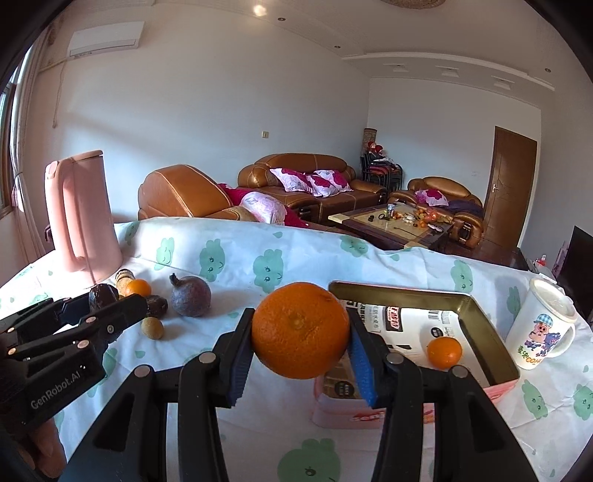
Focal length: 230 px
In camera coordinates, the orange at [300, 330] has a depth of 0.1 meters.
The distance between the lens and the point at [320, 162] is 3.1 meters.
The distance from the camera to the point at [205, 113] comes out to 1.9 meters.
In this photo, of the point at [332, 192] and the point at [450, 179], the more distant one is the point at [450, 179].
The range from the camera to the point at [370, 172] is 3.7 meters.
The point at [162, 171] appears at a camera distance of 1.1 meters.
